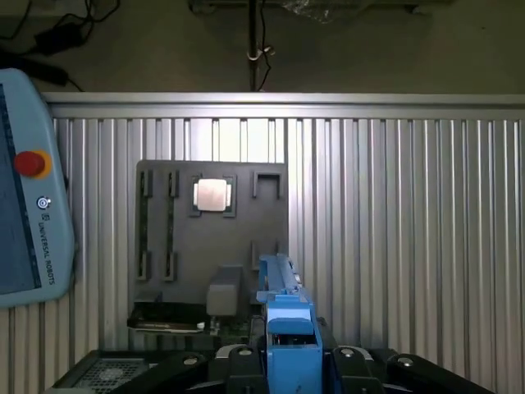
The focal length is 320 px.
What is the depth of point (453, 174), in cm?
46.3
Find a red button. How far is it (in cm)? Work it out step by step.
Pixel: (29, 163)
Edge pixels: (29, 151), (29, 176)
Span in pixels = 176 - 151 = 25 px
Actual span ≈ 3.0 cm
Distance from the camera = focal length · actual span / span in pixels = 320 · 3.0 / 25 = 38.4 cm
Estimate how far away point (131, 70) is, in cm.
128.0
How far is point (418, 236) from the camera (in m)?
0.457
